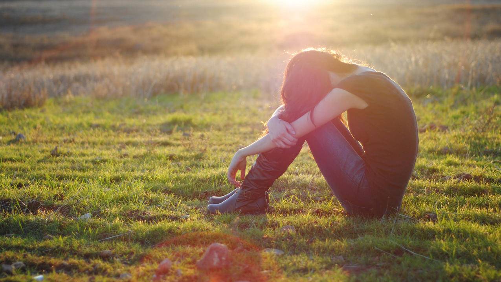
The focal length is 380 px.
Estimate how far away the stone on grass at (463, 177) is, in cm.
443.8
